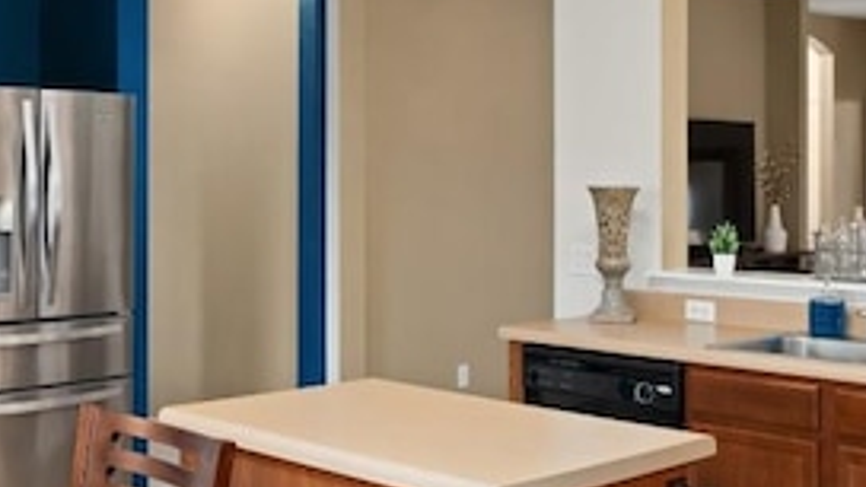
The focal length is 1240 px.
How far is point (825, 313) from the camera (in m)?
3.670
